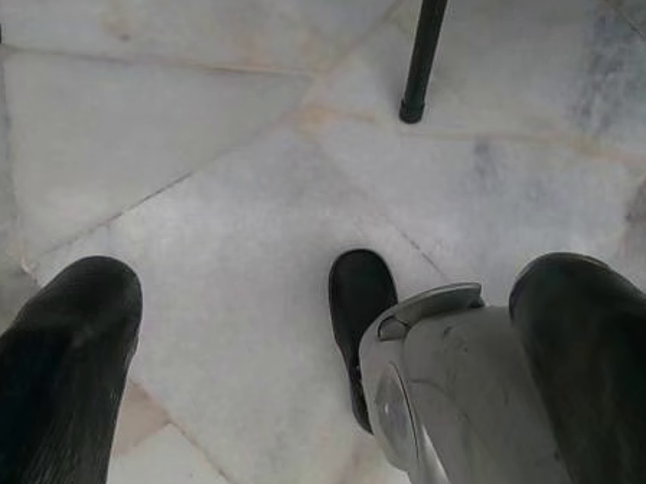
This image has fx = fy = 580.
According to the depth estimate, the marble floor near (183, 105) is 60.6 centimeters from the camera.
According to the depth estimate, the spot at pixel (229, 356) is 60.4 centimeters from the camera.
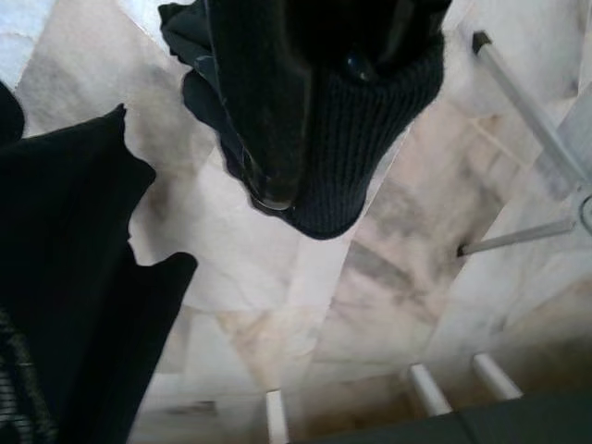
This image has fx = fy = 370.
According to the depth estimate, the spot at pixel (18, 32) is 57.0 centimeters from the camera.
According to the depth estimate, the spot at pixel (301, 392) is 99.7 centimeters from the camera.
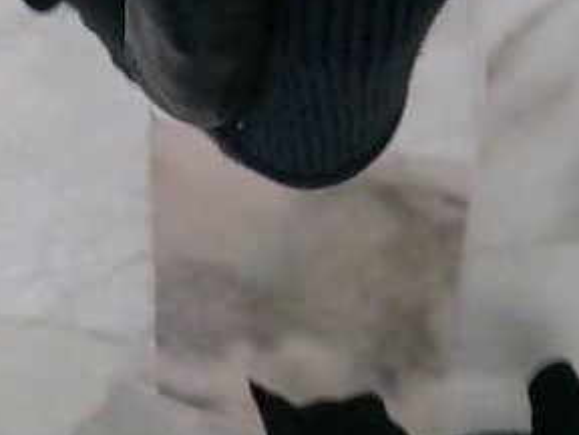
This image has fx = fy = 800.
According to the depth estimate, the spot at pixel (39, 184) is 70.8 centimeters from the camera.
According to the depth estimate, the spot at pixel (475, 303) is 86.2 centimeters from the camera.
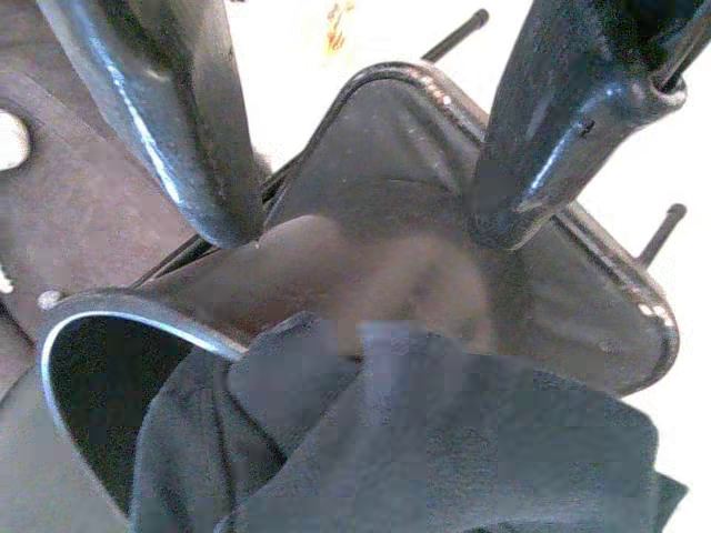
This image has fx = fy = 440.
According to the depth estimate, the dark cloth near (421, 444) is 10.4 centimeters from the camera.
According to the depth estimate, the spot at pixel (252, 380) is 14.3 centimeters from the camera.
